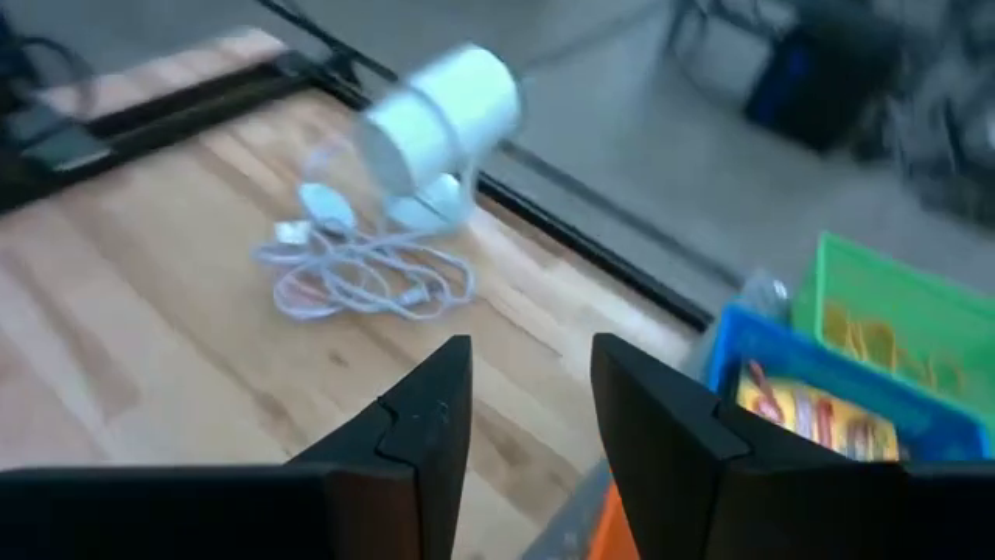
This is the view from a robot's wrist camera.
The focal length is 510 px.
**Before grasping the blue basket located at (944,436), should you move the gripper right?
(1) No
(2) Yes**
(2) Yes

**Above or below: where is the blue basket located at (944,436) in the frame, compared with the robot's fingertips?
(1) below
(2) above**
(1) below

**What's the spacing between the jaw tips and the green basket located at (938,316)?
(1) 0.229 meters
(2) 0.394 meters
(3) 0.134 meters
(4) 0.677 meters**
(2) 0.394 meters

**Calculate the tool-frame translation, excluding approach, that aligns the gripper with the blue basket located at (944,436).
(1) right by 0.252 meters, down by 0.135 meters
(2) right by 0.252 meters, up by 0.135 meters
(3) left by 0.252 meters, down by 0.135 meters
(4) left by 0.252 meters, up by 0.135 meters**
(1) right by 0.252 meters, down by 0.135 meters

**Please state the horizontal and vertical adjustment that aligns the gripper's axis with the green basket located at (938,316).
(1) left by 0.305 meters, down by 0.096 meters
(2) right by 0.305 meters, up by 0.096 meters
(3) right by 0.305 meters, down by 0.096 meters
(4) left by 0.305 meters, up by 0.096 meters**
(3) right by 0.305 meters, down by 0.096 meters

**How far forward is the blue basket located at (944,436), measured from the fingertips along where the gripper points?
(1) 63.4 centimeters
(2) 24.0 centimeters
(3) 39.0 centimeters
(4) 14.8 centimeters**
(4) 14.8 centimeters

